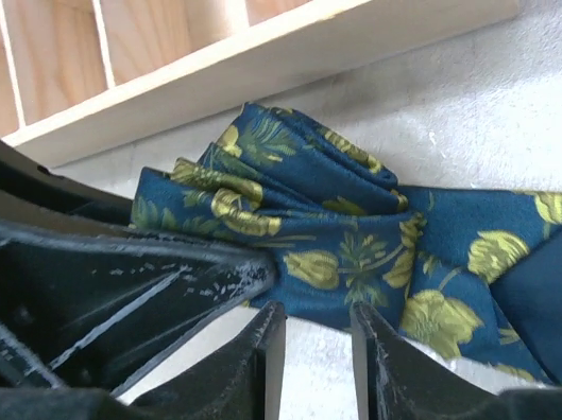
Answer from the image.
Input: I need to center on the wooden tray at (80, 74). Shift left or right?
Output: left
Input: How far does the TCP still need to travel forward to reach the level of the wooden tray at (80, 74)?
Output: approximately 165 millimetres
